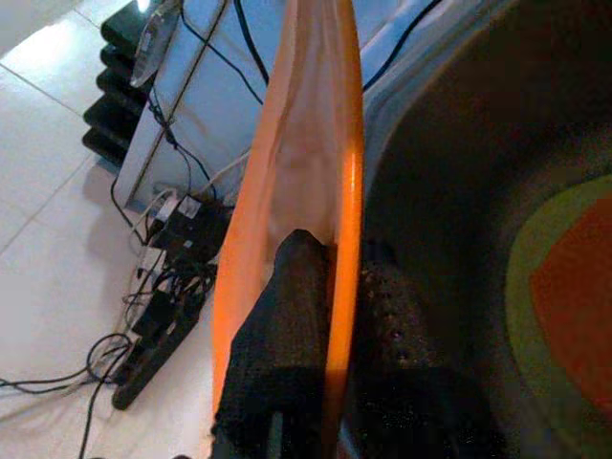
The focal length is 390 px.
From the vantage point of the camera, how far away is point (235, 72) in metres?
0.53

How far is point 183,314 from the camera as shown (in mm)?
578

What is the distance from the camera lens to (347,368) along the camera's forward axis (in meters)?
0.06

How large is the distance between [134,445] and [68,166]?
63.4 centimetres

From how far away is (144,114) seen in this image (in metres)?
0.62

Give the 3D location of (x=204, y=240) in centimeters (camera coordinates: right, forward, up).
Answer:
(-19.3, 71.6, -3.0)

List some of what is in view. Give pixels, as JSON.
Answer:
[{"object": "green-rimmed dish", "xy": [565, 286]}]

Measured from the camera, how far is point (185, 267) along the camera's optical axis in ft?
2.33

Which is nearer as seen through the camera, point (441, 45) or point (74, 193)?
point (441, 45)

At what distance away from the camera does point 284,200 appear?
0.507 feet

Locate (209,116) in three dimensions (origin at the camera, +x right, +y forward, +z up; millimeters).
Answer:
(-155, 608, 172)

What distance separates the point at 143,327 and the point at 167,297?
5.7cm

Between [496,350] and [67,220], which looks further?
[67,220]

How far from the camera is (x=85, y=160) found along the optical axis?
88.0 cm

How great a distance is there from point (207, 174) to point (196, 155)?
1.82 inches

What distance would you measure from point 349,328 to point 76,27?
1.20 metres

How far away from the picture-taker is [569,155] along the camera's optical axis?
35.2cm
